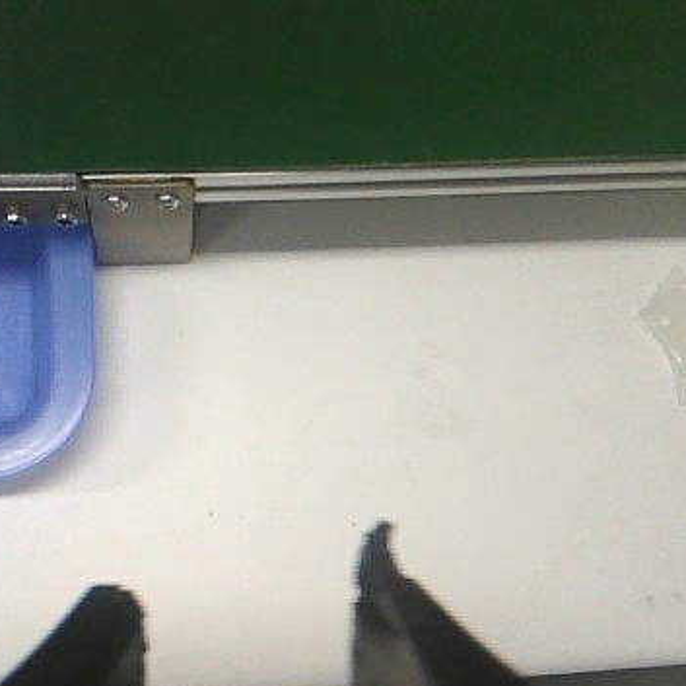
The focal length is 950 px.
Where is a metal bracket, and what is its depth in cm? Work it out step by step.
Pixel: (140, 214)
Opposite edges: (90, 220), (193, 220)
Span in the image = 193 - 90 = 103 px
True span: about 3.3 cm
Distance = focal length * true span / span in the image = 950 * 3.3 / 103 = 30.4 cm
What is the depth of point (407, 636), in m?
0.098
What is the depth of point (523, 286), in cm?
37.3
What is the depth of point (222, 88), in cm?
29.4
